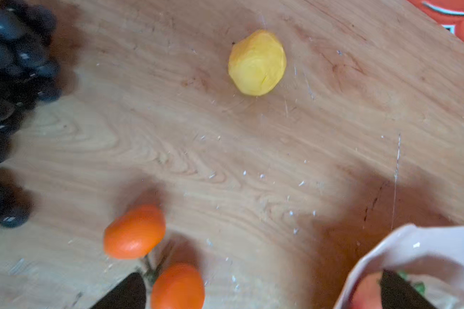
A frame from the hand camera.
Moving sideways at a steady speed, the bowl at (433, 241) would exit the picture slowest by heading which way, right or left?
Left

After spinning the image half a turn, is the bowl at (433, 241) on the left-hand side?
Yes

